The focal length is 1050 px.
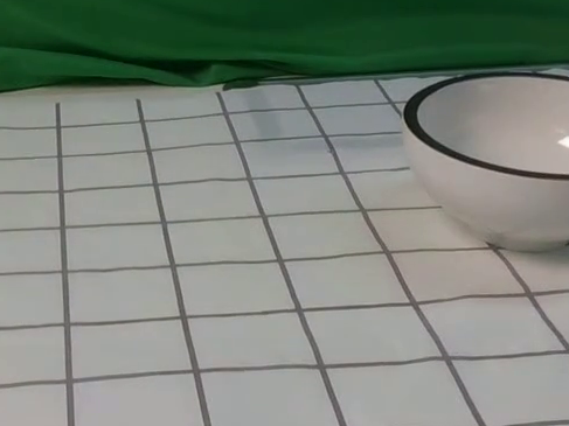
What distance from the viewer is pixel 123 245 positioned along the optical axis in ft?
1.560

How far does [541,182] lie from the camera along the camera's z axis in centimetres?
43.2

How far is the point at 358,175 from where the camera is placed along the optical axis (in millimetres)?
546

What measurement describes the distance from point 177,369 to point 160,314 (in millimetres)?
39

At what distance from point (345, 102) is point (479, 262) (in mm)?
180

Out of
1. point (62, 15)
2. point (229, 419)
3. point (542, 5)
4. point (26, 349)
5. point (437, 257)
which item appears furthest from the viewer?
point (542, 5)

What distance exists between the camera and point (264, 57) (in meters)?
0.652

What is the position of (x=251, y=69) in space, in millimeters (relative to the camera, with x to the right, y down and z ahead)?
(-20, -88, 654)

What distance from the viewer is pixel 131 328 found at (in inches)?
16.48

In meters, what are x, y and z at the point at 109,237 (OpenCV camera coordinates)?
(-0.080, 0.011, 0.481)

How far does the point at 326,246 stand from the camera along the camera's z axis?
0.482 m

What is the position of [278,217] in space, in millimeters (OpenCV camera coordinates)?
(-3, 2, 504)

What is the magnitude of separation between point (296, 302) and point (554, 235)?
11.0 centimetres

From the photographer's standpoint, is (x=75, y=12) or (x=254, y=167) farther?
(x=75, y=12)

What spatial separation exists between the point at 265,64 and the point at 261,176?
0.136 meters

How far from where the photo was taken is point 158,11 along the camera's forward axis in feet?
2.071

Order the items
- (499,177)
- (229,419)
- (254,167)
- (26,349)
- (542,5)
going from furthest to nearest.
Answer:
(542,5) > (254,167) > (499,177) > (26,349) > (229,419)

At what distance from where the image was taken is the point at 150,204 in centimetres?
51.0

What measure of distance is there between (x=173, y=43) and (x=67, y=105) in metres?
0.077

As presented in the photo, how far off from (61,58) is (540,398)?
36.3cm

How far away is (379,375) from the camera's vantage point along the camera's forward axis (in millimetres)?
400

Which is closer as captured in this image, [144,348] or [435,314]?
[144,348]

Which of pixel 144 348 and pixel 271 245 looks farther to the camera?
pixel 271 245
